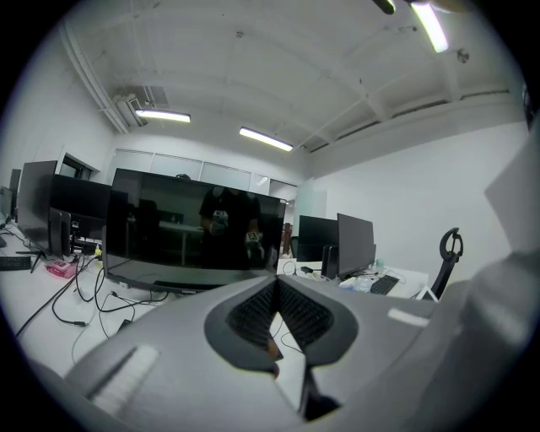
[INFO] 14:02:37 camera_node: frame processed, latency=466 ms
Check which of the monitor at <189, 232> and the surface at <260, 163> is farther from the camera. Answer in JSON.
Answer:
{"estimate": "surface at <260, 163>"}
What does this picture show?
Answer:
A fisheye view past a gripper's jaws of an office with several monitors on white desks.
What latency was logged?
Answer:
The logged latency was 466 ms.
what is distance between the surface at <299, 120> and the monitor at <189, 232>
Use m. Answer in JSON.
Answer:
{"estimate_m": 3.07}
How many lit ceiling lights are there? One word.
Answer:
Three
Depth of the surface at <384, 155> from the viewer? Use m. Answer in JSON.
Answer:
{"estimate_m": 1.73}
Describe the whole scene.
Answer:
A grey gripper with dark ribbed jaws is in the foreground, over a white desk with loose black cables on the left. A large dark screen stands ahead, reflecting someone, with more monitors on both sides. The room has white walls, a white ceiling with lit light fixtures, and a dark chair back on the right.
